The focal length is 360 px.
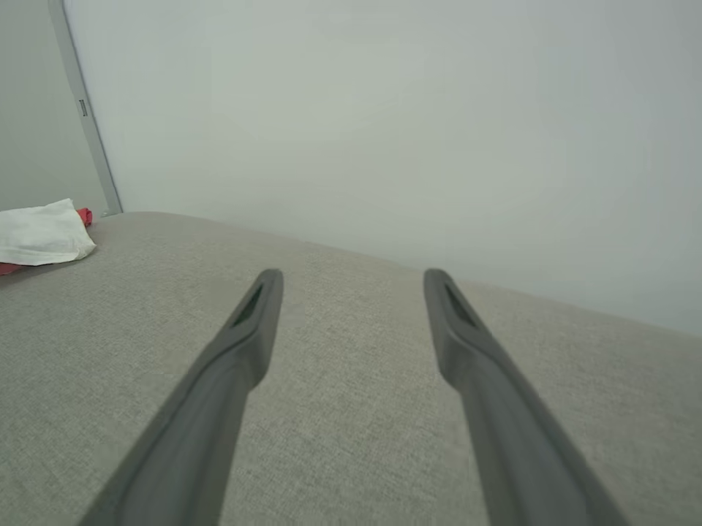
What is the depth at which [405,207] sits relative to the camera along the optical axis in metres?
0.55

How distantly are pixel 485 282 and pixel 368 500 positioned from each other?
41.9cm

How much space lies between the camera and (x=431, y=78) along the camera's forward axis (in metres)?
0.46

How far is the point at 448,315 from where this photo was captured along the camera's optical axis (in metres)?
0.09

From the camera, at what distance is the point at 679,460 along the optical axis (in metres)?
0.18

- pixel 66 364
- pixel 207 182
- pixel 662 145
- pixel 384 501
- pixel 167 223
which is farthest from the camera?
pixel 207 182

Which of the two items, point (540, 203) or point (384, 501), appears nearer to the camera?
point (384, 501)

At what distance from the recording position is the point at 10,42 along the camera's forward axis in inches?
26.83

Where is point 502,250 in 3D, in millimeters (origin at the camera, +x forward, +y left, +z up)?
(501, -212, 18)

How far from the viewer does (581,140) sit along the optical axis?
1.332 ft

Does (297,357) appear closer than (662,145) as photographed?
Yes

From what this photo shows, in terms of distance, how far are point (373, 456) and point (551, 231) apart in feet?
1.30

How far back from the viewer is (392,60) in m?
0.47

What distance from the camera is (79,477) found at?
18.1cm

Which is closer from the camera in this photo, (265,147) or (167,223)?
(167,223)

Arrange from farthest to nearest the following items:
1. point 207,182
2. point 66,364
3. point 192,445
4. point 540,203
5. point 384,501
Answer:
point 207,182
point 540,203
point 66,364
point 384,501
point 192,445

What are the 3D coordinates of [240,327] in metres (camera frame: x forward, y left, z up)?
(0.085, 0.026, -0.015)

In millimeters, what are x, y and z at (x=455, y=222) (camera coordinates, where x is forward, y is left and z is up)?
(518, -151, 59)

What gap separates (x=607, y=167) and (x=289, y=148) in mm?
457

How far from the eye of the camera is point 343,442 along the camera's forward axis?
0.645ft

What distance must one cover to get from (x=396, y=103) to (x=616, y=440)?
444 mm

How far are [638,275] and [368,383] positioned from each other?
0.40 metres

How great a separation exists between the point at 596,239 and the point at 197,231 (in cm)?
52.1
